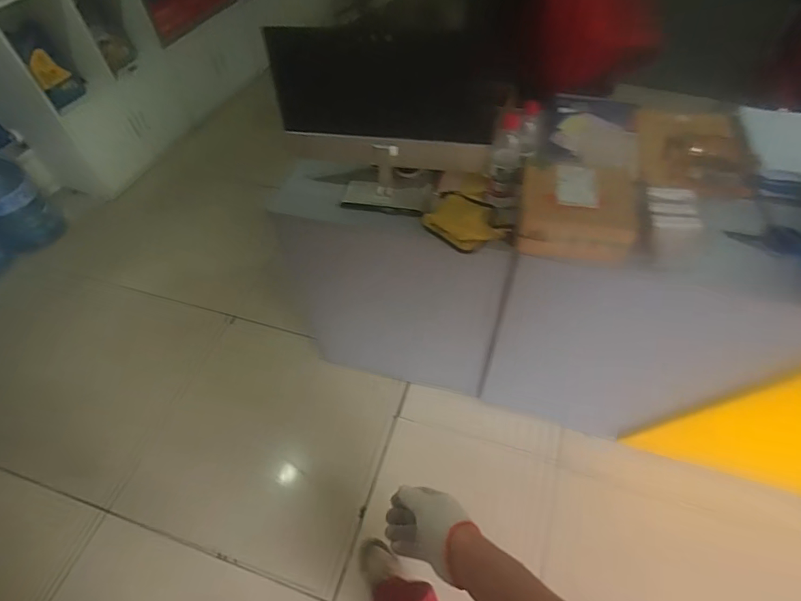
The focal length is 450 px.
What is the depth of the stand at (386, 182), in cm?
107.8
